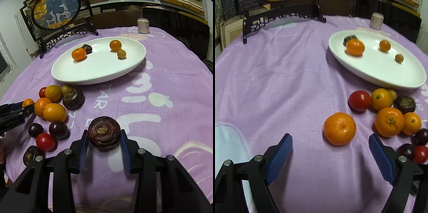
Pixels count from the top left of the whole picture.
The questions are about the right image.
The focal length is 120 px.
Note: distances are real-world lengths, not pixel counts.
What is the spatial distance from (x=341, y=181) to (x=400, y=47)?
384mm

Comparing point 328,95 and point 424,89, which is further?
point 424,89

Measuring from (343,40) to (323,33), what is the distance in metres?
0.124

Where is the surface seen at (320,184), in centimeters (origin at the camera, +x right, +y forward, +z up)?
(-0.3, 10.9, -8.5)

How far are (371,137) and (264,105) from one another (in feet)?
0.504

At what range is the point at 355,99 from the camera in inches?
6.23

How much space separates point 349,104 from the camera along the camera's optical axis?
174mm

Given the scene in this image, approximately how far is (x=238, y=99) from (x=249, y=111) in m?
0.041

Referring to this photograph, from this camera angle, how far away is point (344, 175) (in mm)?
116

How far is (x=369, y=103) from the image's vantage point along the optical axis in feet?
0.515

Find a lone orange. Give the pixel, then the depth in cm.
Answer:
[339,128], 12.5 cm

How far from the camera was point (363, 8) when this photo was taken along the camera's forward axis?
2052mm

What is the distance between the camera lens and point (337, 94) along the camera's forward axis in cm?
18.5

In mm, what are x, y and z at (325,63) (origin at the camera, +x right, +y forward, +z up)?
(7, 235, 89)

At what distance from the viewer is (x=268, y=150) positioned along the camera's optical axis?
0.086 m

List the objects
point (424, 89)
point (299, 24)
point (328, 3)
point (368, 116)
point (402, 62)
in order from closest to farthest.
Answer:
point (368, 116) < point (424, 89) < point (402, 62) < point (299, 24) < point (328, 3)

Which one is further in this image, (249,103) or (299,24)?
(299,24)

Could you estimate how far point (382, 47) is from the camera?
274mm
